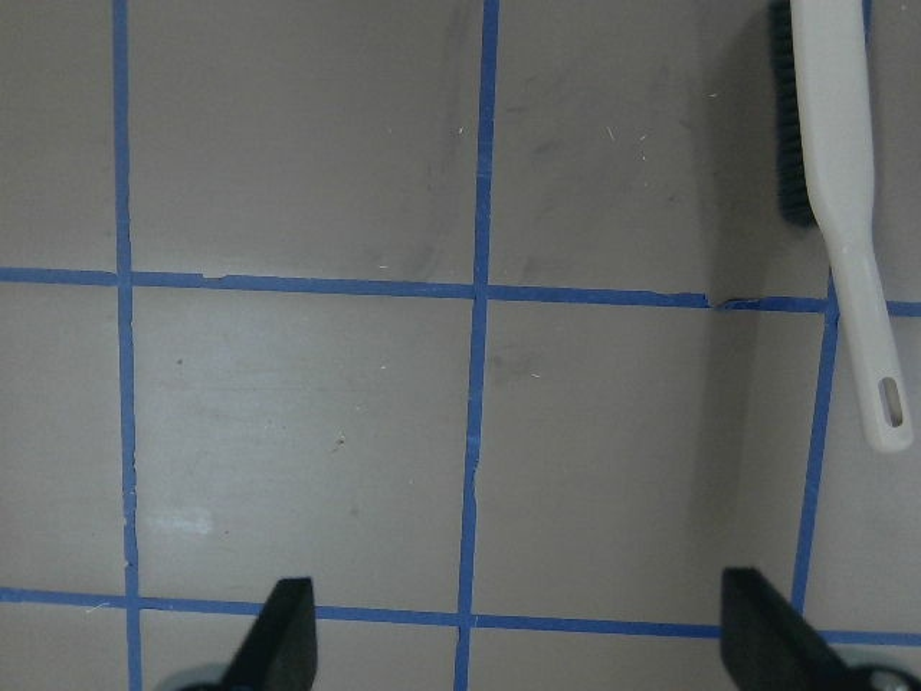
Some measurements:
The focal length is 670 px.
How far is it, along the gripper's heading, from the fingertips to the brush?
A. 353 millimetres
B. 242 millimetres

B

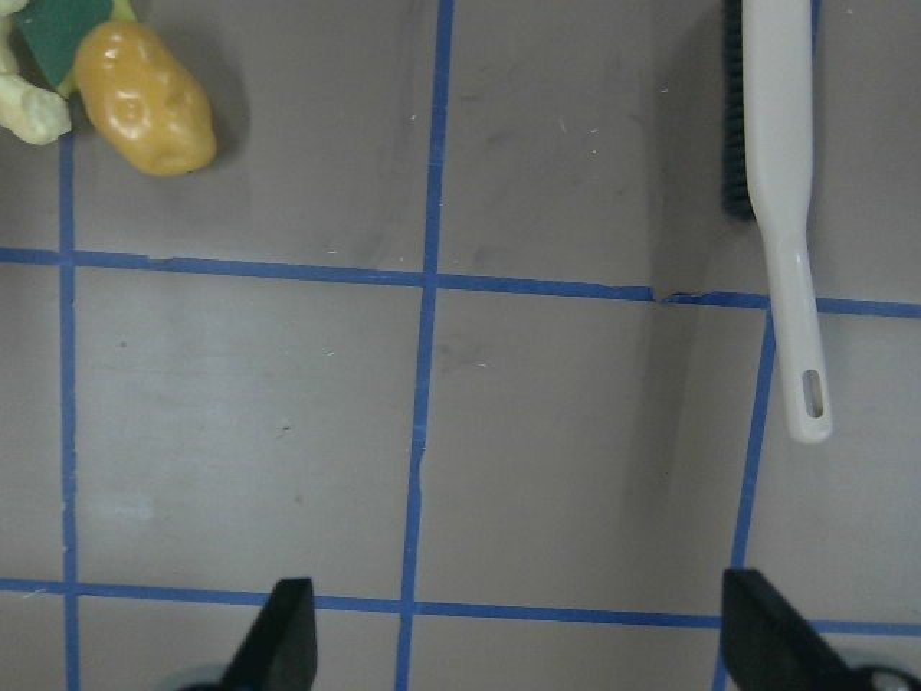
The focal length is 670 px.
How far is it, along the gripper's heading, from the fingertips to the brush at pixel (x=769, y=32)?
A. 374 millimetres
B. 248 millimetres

B

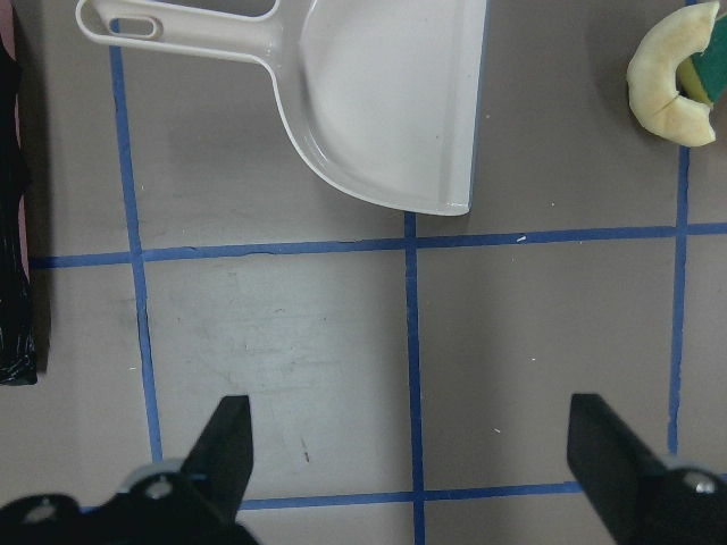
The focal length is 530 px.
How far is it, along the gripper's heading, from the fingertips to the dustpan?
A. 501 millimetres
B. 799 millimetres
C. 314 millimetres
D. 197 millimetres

C

